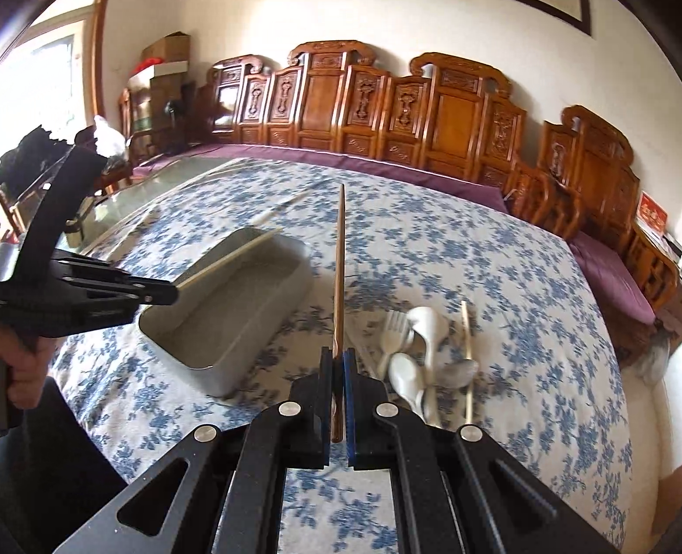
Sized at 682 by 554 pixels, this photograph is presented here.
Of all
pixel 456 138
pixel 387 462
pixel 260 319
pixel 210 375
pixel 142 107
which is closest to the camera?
pixel 387 462

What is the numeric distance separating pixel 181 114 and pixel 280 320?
1.907 metres

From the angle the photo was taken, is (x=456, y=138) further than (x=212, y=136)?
No

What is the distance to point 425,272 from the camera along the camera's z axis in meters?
0.395

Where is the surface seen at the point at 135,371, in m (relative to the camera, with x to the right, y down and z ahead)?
(-0.234, 0.104, 0.226)

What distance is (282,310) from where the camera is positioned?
289mm

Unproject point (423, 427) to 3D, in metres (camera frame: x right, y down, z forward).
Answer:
(0.025, 0.045, 0.069)

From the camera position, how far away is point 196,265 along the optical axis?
0.294 m

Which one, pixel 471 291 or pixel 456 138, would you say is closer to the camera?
pixel 471 291

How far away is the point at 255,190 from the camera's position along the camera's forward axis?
23.52 inches

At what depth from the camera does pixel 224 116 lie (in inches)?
58.52

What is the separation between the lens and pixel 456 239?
0.482m

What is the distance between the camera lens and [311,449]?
0.065m

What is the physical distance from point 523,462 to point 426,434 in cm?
23.7

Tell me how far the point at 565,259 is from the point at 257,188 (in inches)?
30.38

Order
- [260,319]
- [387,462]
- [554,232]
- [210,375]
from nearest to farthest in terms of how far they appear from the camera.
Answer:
[387,462] → [210,375] → [260,319] → [554,232]

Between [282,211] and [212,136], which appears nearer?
[282,211]

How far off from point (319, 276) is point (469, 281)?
229mm

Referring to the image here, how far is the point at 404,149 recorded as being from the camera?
3.978 ft

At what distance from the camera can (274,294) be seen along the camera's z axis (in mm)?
262

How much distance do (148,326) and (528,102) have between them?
1611mm

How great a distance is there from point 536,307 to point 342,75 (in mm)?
1406

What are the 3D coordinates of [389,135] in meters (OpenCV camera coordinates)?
(0.242, -0.714, 1.208)
